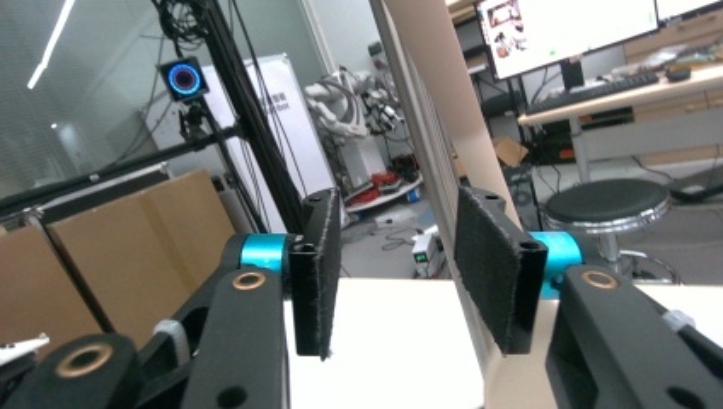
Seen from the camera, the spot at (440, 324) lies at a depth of 470 millimeters.
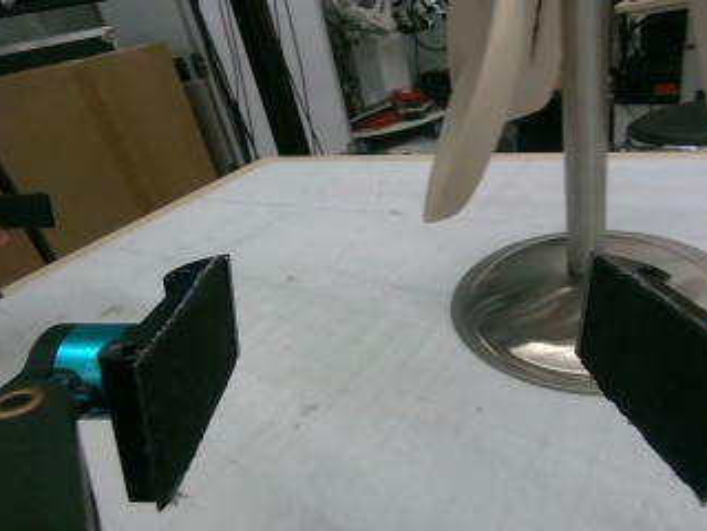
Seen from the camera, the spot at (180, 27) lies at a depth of 2090 millimeters.
